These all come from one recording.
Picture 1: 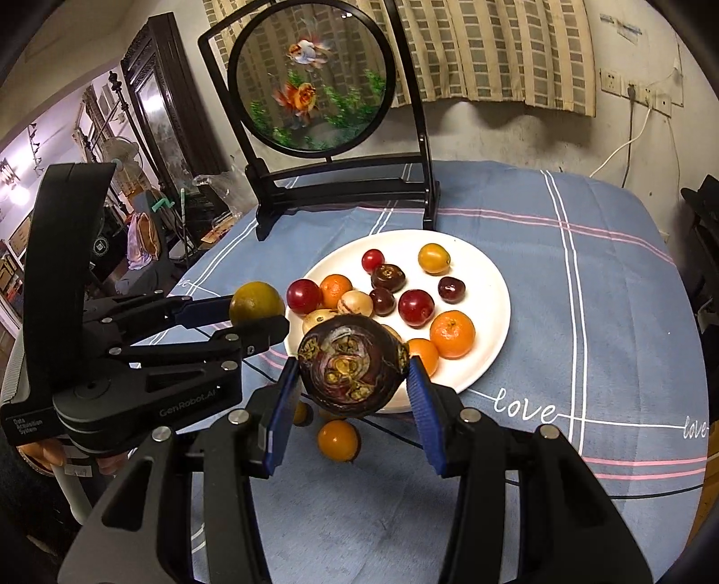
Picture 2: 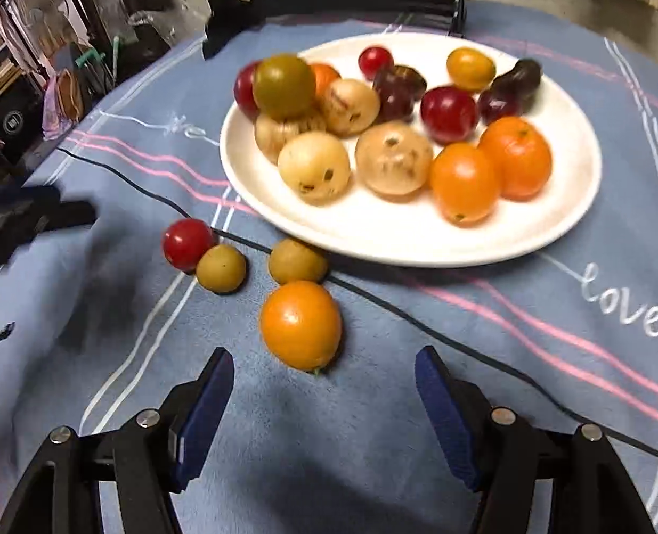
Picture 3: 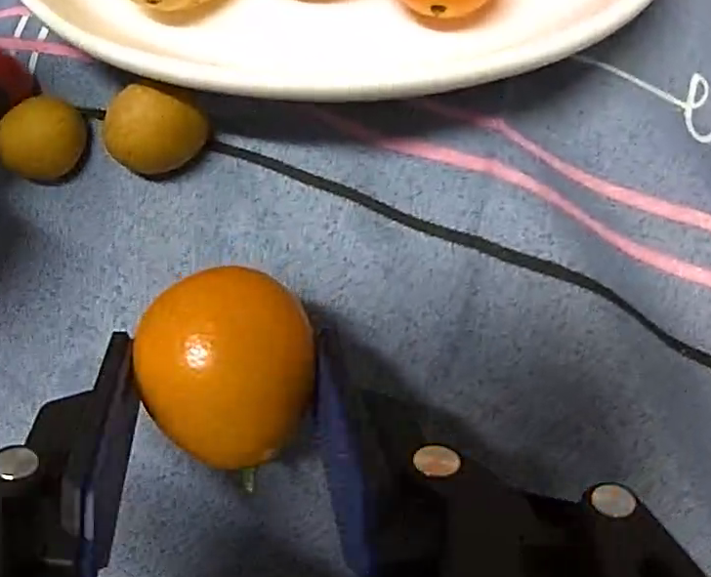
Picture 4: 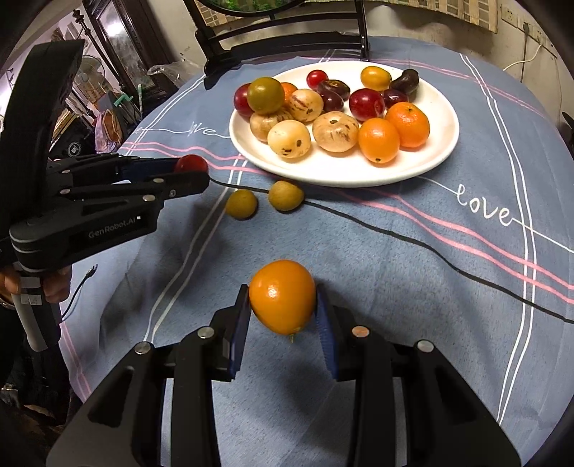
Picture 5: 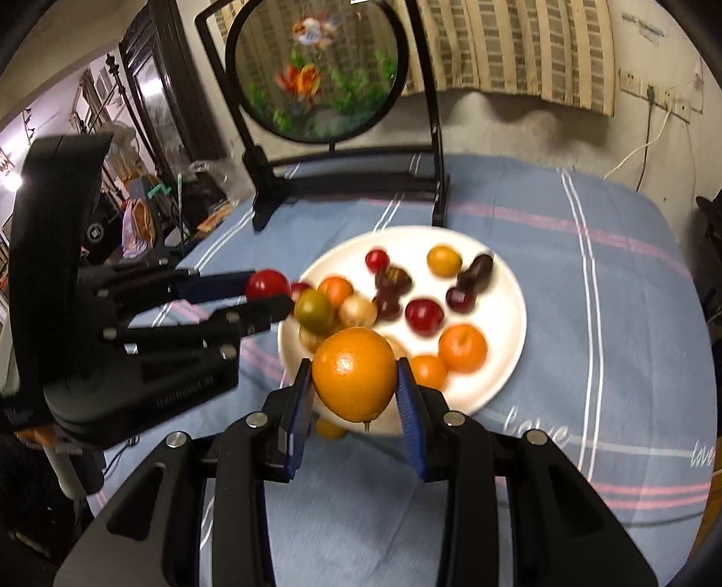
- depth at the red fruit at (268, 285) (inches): 6.6
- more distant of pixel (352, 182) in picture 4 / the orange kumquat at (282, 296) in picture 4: pixel (352, 182) in picture 4
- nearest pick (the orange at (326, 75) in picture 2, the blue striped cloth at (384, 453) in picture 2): blue striped cloth
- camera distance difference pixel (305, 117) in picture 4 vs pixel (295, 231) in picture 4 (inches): 1.4
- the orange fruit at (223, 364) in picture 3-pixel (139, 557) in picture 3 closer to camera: orange fruit at (223, 364) in picture 3
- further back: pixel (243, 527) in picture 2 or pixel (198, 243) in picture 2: pixel (198, 243) in picture 2
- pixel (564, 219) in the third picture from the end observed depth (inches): 5.6
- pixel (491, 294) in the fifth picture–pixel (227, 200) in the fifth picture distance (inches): 55.7
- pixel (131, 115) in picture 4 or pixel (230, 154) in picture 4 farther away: pixel (131, 115) in picture 4
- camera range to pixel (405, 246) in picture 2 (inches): 6.3
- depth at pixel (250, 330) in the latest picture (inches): 5.5
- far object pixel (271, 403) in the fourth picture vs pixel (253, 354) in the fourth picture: pixel (253, 354) in the fourth picture
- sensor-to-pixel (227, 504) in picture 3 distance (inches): 5.3
